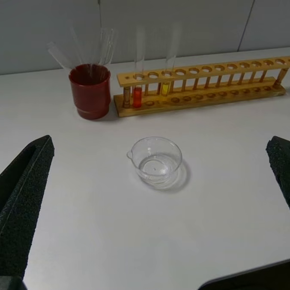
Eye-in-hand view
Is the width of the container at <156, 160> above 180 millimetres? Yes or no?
no
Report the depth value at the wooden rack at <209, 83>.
approx. 649 millimetres
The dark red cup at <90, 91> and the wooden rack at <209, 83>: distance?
approx. 292 millimetres
